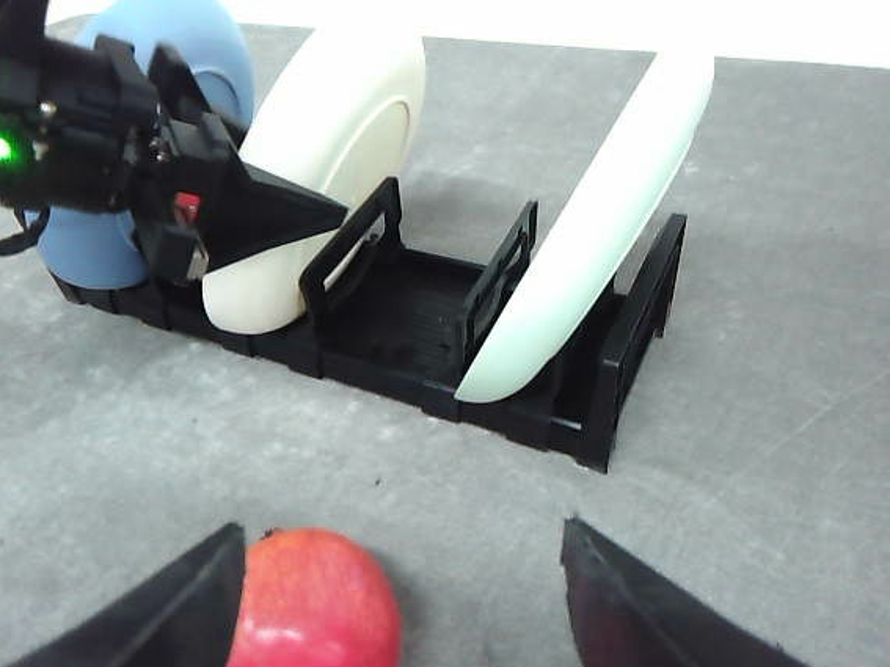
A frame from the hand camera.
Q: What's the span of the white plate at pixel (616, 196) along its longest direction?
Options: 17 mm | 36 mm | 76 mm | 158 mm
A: 158 mm
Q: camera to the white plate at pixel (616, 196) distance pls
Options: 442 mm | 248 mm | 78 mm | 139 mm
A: 248 mm
